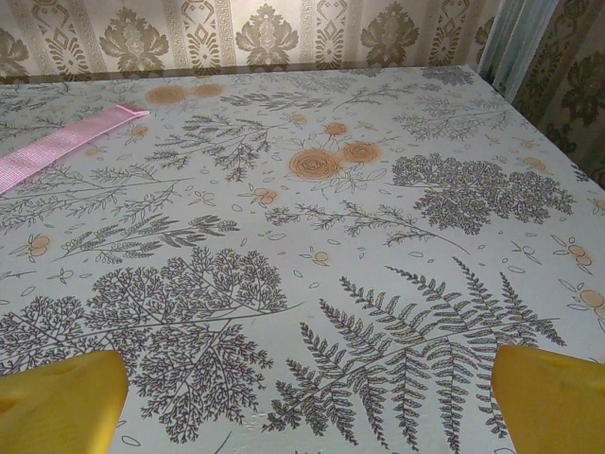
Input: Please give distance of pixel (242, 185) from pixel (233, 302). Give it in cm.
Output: 9.8 cm
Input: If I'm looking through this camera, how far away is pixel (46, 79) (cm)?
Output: 39.8 cm
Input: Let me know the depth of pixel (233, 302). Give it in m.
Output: 0.202 m
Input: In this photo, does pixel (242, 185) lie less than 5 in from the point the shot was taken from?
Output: No
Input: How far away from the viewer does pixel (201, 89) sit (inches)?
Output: 14.7 in
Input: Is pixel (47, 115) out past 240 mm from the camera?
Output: Yes
